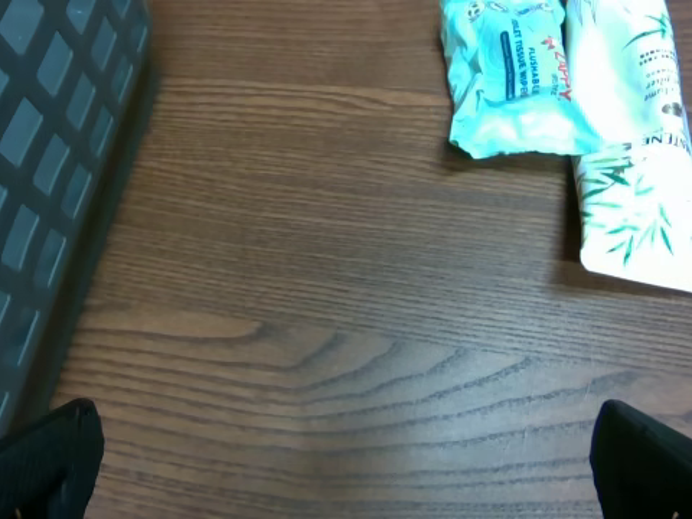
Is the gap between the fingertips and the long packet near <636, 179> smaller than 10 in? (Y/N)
Y
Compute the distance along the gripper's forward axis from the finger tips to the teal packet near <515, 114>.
0.18 m in the pointing direction.
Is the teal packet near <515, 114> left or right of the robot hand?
Should be right.
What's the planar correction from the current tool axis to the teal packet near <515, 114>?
You'd move 0.09 m to the right and 0.03 m up.
